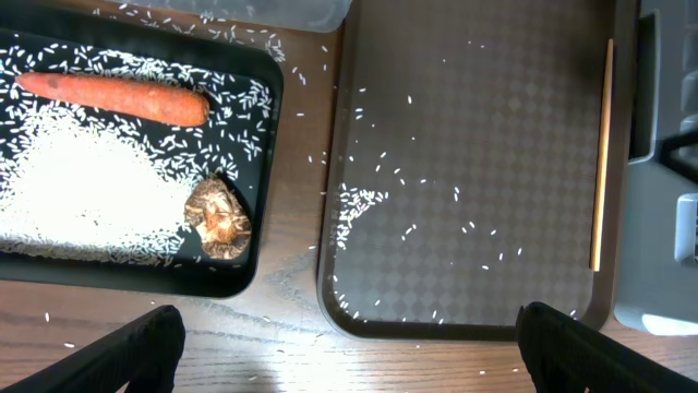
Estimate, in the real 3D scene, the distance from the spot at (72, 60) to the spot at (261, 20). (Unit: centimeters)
15.1
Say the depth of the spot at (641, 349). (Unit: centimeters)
37.7
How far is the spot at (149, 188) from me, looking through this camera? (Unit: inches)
11.2
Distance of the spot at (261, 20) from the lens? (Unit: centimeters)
30.3
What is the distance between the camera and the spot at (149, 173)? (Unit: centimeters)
28.4
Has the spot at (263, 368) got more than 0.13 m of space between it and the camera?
yes
